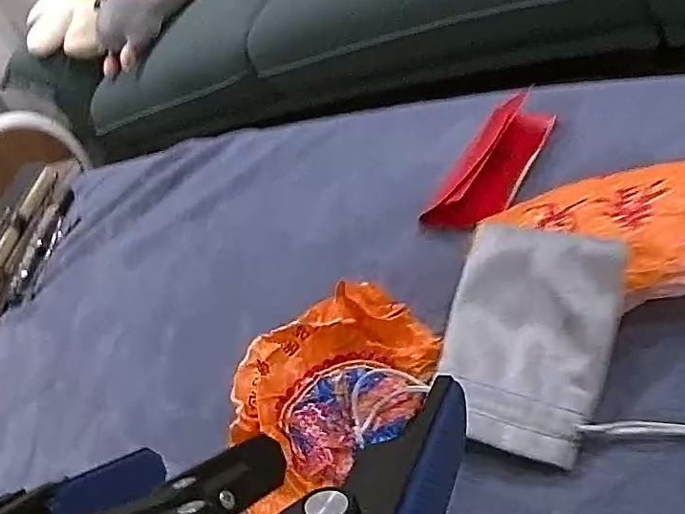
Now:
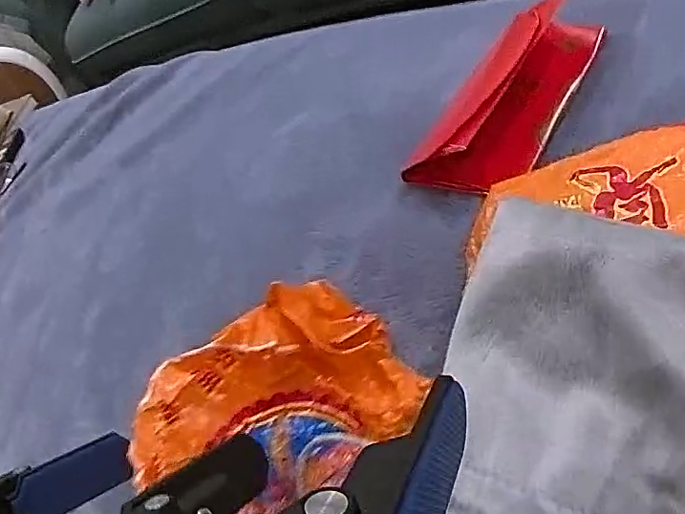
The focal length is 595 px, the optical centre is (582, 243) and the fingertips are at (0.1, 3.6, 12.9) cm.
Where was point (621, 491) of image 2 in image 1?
[551, 384]
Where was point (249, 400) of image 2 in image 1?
[319, 360]
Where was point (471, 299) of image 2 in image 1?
[464, 285]
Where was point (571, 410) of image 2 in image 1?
[523, 340]
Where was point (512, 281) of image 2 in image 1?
[489, 269]
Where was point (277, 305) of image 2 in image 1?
[343, 294]
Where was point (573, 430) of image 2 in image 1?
[523, 351]
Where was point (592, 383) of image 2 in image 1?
[534, 322]
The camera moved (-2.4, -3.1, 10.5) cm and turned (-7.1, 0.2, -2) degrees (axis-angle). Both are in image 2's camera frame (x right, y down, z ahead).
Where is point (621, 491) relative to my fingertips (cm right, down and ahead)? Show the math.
Match in image 1: (551, 384)
Lens distortion: significant, but it mostly cancels in the depth
Corrected for the turn = (551, 384) rotated by (7.1, -0.2, 2) degrees = (546, 307)
Shift in y = 307 - 491 = -184 px
Pixels from centre = 307 - 243 = 64 px
Depth = (focal length × move down - pixels from centre × move ahead) / shift = (595 × (-3.1) - 64 × 10.5) / (-184) = (-1844.5 - 672) / (-184) = -2516.5 / (-184) = 13.7 cm
Right of the camera ≈ 1.0 cm
Down from the camera ≈ 6.1 cm
From the fingertips = (right, down, depth) - fingertips = (1.0, 6.1, 13.7) - (0.1, 3.6, 12.9) = (0.9, 2.5, 0.8) cm
Between the fingers? no
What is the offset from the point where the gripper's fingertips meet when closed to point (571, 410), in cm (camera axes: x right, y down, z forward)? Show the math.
Match in image 1: (523, 340)
Lens distortion: small
Corrected for the turn = (523, 340) rotated by (7.1, -0.2, 2) degrees = (520, 263)
Shift in y = 263 - 410 = -147 px
Pixels from centre = 263 - 243 = 20 px
Depth = (focal length × move down - pixels from centre × move ahead) / shift = (595 × (-3.1) - 20 × 10.5) / (-147) = (-1844.5 - 210) / (-147) = -2054.5 / (-147) = 14.0 cm
Right of the camera = (x - centre x) × depth / focal length = (571 - 582) × 14.0 / 595 = -0.3 cm
Down from the camera = (y - centre y) × depth / focal length = (410 - 243) × 14.0 / 595 = 3.9 cm
From the fingertips = (right, down, depth) - fingertips = (-0.3, 3.9, 14.0) - (0.1, 3.6, 12.9) = (-0.4, 0.3, 1.1) cm
Between the fingers? maybe
